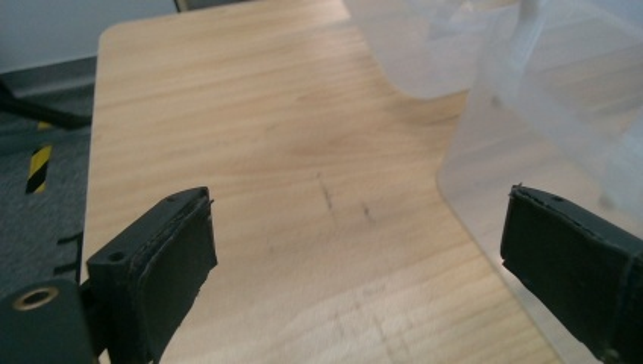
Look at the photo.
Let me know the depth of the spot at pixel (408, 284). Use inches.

About 7.2 in

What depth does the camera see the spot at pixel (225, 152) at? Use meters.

About 0.237 m

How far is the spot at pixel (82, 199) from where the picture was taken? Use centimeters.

About 91.3 cm

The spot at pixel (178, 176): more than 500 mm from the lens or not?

No

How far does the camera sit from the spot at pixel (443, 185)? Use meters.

About 0.222 m

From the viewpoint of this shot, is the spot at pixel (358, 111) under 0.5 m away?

Yes

